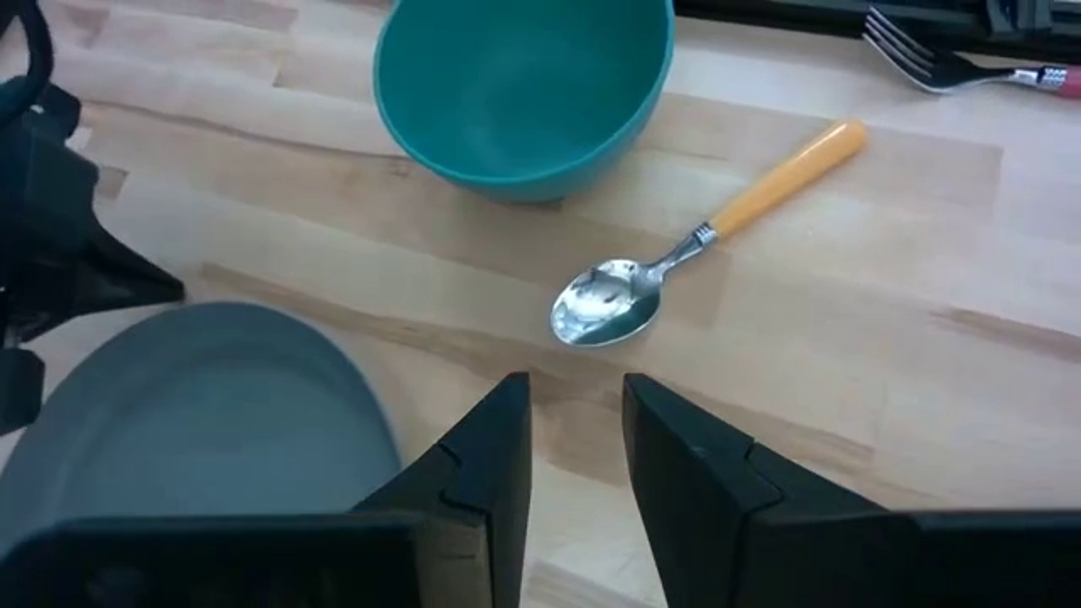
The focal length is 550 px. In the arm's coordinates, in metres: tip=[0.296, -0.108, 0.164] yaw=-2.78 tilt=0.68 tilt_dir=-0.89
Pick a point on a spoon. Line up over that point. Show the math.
Spoon: at (612, 304)
Where the gripper would land: (648, 437)
Gap right in the image ≈ -0.013 m
Gap up in the image ≈ 0.064 m
Image right, in the arm's axes = (cos(yaw), sin(yaw)) = (cos(-2.78), sin(-2.78)) = (-0.935, -0.354)
Image up, in the arm's axes = (-sin(yaw), cos(yaw)) = (0.354, -0.935)
Move = gap right × image right + gap up × image up = -0.013 × (-0.935, -0.354) + 0.064 × (0.354, -0.935) = (0.035, -0.055) m
New position = tip + move = (0.296, -0.108) + (0.035, -0.055) = (0.331, -0.163) m
Length of the move = √(0.035² + (-0.055)²) = 0.065 m
Lined up before the move (within 0.02 m)? 0.065 ≥ 0.02, so no
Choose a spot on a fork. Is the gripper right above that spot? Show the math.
Fork: at (946, 63)
Where the gripper would land: (648, 437)
Gap right in the image ≈ 0.166 m
Gap up in the image ≈ 0.190 m
Image right, in the arm's axes = (cos(yaw), sin(yaw)) = (cos(-2.78), sin(-2.78)) = (-0.935, -0.354)
Image up, in the arm's axes = (-sin(yaw), cos(yaw)) = (0.354, -0.935)
Move = gap right × image right + gap up × image up = 0.166 × (-0.935, -0.354) + 0.190 × (0.354, -0.935) = (-0.088, -0.236) m
New position = tip + move = (0.296, -0.108) + (-0.088, -0.236) = (0.208, -0.344) m
Length of the move = √((-0.088)² + (-0.236)²) = 0.252 m
Lined up (within 0.02 m)? 0.252 ≥ 0.02, so no
